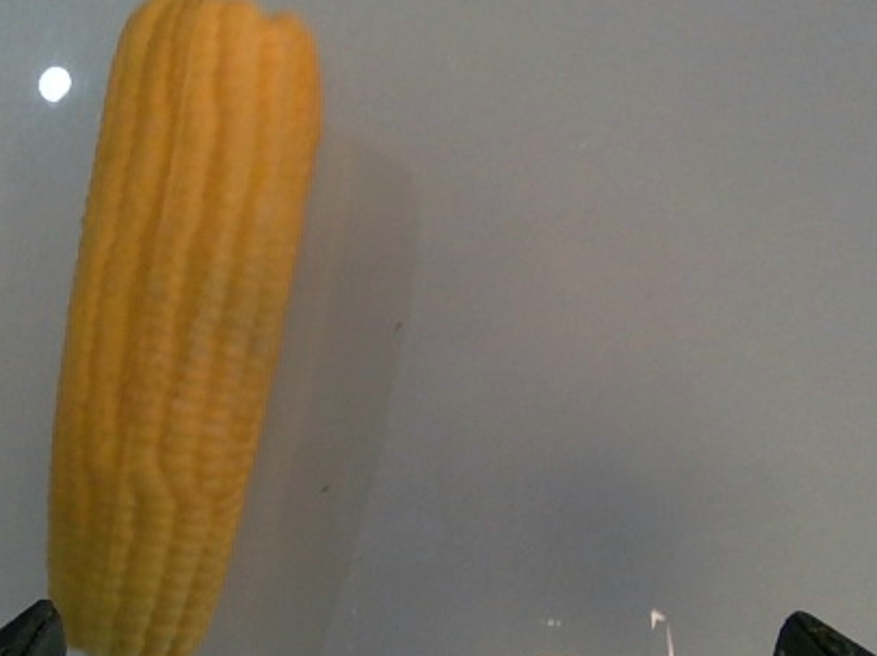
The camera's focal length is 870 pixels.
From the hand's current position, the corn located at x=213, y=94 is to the left.
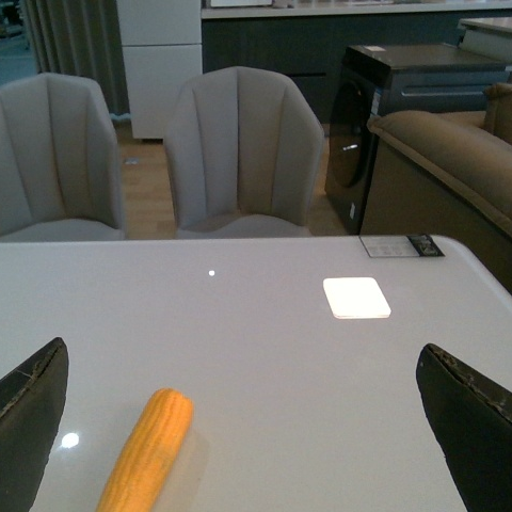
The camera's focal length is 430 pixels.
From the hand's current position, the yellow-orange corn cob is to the left.
